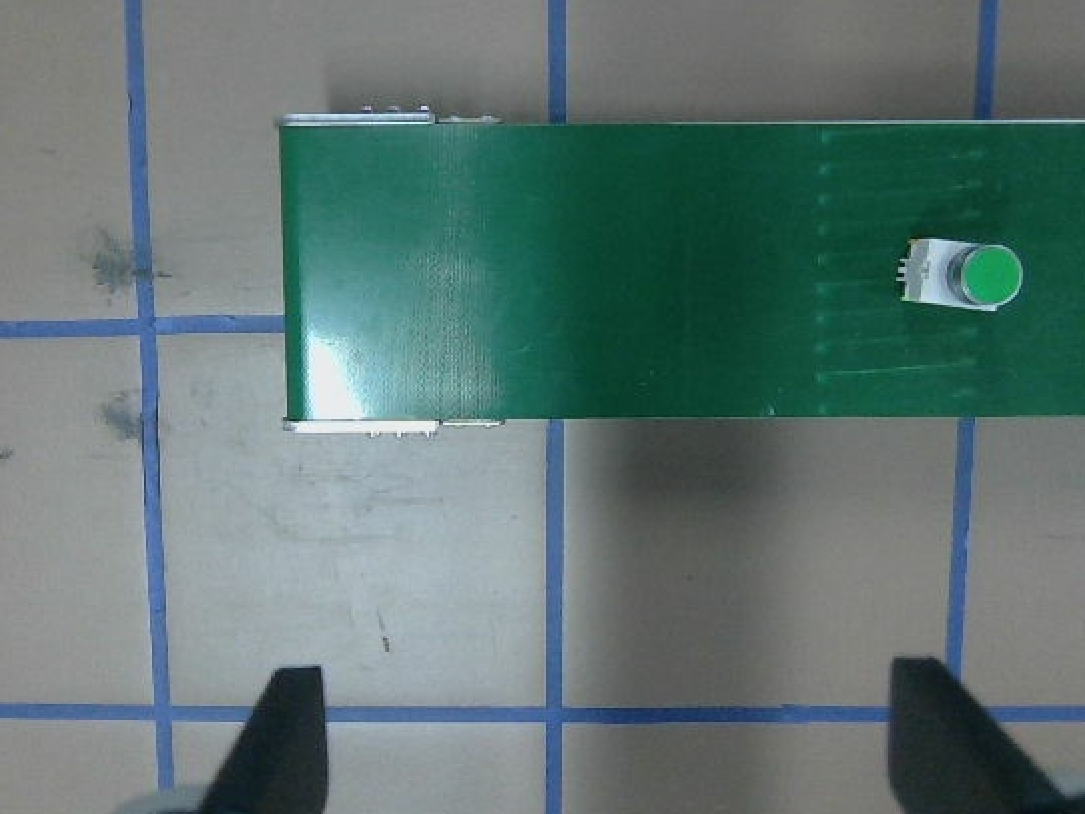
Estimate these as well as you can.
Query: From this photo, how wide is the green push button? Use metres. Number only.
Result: 0.026
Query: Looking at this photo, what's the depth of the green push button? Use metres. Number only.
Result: 0.427
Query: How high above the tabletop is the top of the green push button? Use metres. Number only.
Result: 0.115
